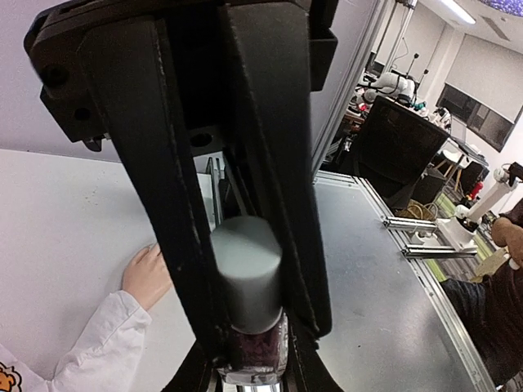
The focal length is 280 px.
The pale grey cap: how wide? In centimetres, please. Answer in JSON.
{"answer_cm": 1.2}
The pale grey cap is how far from the camera? In centimetres, please. Answer in JSON.
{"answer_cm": 5.6}
